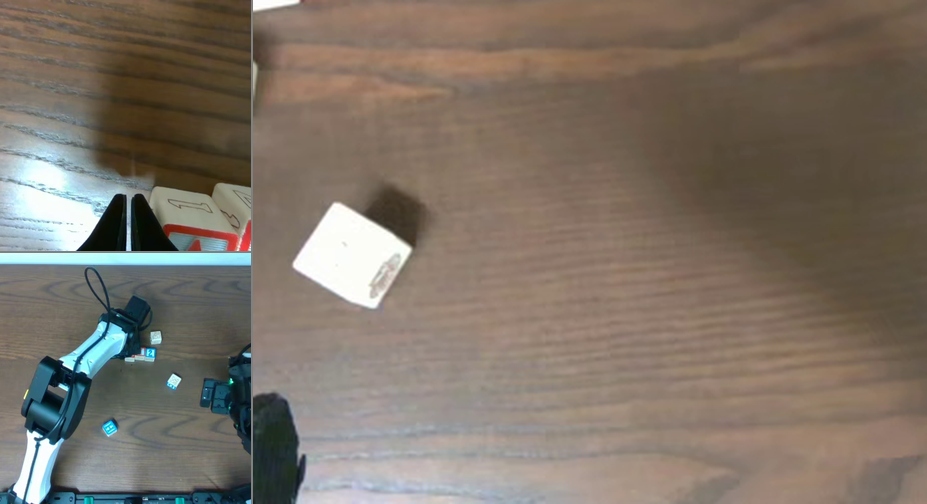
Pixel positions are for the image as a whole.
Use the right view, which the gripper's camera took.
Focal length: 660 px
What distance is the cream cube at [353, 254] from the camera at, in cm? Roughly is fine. 26 cm
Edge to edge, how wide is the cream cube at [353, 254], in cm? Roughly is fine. 4 cm
